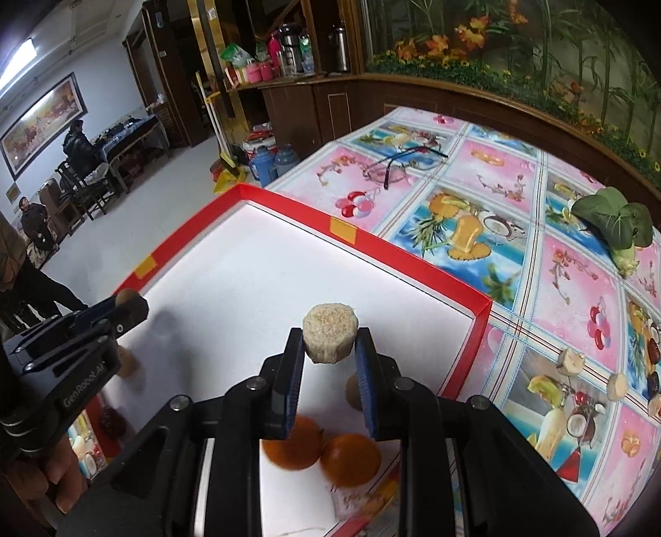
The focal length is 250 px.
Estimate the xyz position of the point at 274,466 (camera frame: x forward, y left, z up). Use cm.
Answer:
(11.5, 3.1, -11.4)

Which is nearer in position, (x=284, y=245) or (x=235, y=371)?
(x=235, y=371)

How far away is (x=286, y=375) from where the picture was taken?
0.079 m

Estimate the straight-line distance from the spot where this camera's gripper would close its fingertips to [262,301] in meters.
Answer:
0.077

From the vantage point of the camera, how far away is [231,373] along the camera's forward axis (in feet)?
0.504

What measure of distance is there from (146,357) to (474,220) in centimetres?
33.0

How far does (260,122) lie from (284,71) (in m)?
0.573

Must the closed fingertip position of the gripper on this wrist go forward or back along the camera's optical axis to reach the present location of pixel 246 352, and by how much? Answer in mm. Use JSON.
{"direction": "forward", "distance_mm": 33}

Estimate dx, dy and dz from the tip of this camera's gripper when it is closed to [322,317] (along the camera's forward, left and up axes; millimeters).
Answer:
(-18, 3, 17)

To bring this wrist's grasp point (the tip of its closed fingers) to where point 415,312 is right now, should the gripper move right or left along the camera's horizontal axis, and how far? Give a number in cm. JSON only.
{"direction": "right", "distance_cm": 6.0}

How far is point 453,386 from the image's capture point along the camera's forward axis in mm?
123

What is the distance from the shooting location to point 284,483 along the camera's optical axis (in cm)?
10.8

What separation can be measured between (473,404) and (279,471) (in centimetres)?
11.8

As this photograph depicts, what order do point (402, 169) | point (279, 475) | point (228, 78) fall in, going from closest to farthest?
1. point (279, 475)
2. point (402, 169)
3. point (228, 78)

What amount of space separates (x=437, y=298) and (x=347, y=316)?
3.58 inches

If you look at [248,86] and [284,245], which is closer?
[284,245]

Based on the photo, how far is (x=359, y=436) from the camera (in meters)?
0.110

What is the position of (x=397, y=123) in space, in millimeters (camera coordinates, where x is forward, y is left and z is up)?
(377, -122, 260)

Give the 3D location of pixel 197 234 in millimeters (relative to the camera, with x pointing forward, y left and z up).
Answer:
(232, 131, 39)

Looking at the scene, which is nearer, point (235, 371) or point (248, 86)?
point (235, 371)

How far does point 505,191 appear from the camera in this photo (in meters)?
0.252

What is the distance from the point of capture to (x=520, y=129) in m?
0.673

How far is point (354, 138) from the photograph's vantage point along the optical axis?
1.130 ft

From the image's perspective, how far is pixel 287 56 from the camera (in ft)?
3.686

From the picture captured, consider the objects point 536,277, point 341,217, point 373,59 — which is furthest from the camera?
point 373,59

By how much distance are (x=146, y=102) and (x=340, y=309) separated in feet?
16.550

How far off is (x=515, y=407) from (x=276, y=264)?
0.213 m
